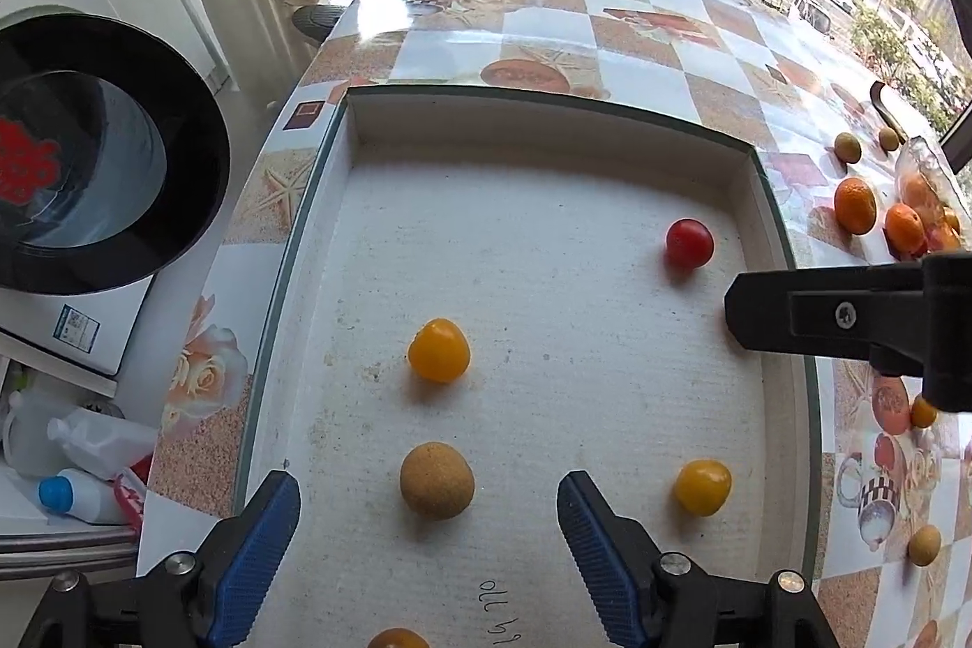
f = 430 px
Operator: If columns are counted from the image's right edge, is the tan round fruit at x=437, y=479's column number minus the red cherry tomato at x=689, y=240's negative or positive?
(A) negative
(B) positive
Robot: B
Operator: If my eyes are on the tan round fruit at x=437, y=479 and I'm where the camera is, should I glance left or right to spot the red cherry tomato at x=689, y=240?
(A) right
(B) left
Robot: A
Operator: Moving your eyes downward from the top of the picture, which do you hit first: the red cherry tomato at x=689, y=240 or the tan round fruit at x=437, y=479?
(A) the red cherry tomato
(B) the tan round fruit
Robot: A
